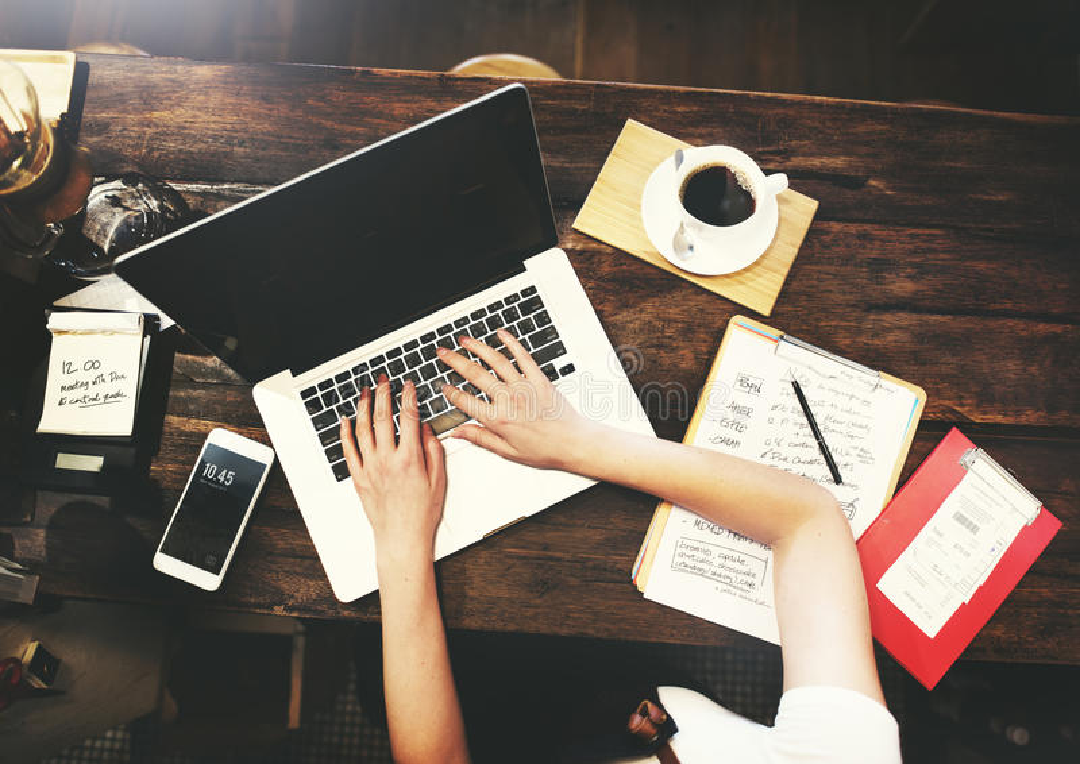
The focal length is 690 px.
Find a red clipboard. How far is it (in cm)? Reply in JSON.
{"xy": [905, 533], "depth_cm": 72.3}
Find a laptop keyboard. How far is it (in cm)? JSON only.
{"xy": [432, 370], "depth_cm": 72.9}
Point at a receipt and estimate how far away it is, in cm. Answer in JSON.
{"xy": [956, 550], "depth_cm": 71.8}
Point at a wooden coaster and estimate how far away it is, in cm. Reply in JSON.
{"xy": [631, 232], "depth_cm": 76.6}
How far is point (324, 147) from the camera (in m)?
0.773
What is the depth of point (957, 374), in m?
0.753
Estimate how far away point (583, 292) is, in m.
0.741
